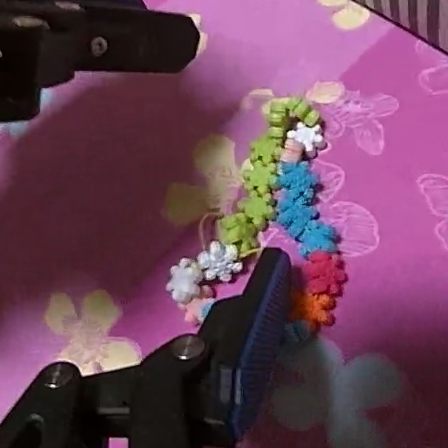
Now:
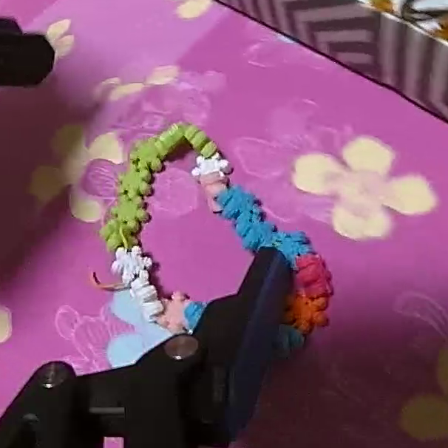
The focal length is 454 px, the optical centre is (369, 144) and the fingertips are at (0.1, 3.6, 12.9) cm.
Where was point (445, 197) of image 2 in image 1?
out of view
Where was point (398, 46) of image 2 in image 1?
out of view
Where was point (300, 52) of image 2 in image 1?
out of view
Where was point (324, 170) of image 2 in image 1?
out of view
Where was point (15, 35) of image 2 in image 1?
[160, 15]
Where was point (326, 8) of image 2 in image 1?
out of view
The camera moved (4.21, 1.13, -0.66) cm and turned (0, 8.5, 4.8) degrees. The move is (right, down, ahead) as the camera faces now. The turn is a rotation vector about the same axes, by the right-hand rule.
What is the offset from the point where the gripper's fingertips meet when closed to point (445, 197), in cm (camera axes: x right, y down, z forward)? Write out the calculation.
Match in image 1: out of view, so can't triangulate
Depth ≈ 14.6 cm
Right of the camera = (x - centre x) * depth / focal length = (445 - 369) * 14.6 / 454 = 2.4 cm
Down from the camera = (y - centre y) * depth / focal length = (197 - 144) * 14.6 / 454 = 1.7 cm
Offset = (right, down, depth) - fingertips = (2.4, 1.7, 14.6) - (0.1, 3.6, 12.9) = (2.3, -1.9, 1.7) cm
Between the fingers? no
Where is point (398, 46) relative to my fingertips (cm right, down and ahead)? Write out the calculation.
Match in image 1: out of view, so can't triangulate
Depth ≈ 14.6 cm
Right of the camera = (x - centre x) * depth / focal length = (398 - 369) * 14.6 / 454 = 0.9 cm
Down from the camera = (y - centre y) * depth / focal length = (46 - 144) * 14.6 / 454 = -3.2 cm
Offset = (right, down, depth) - fingertips = (0.9, -3.2, 14.6) - (0.1, 3.6, 12.9) = (0.8, -6.8, 1.7) cm
Between the fingers? no
